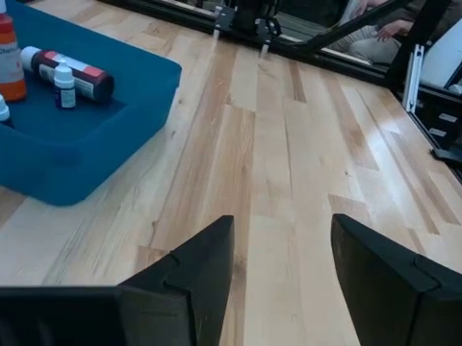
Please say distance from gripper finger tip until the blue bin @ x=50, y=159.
approx. 17 cm

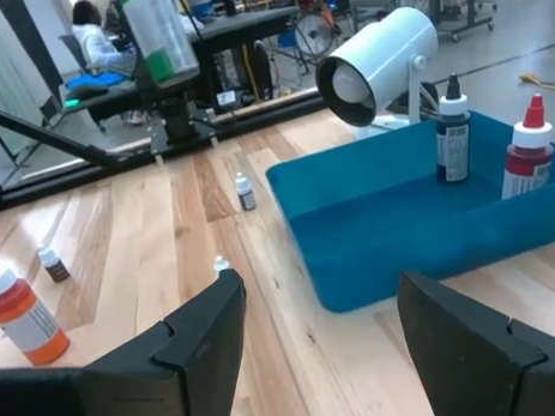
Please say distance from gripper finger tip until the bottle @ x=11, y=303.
approx. 31 cm

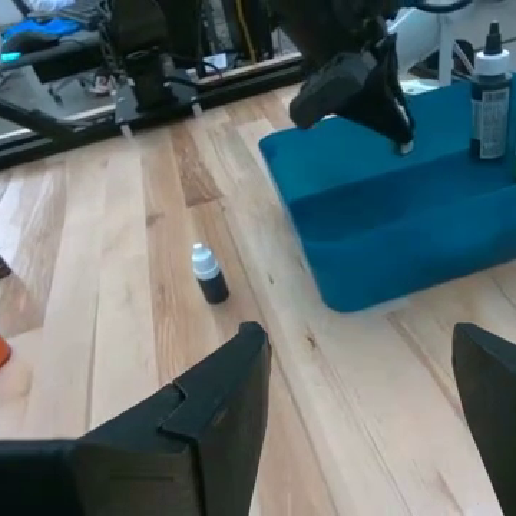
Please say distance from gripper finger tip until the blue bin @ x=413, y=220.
approx. 19 cm

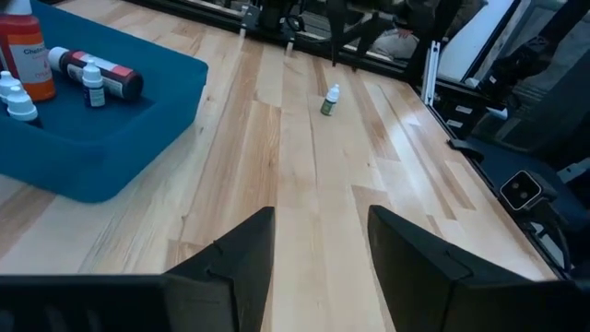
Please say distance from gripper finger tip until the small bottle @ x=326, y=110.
approx. 38 cm

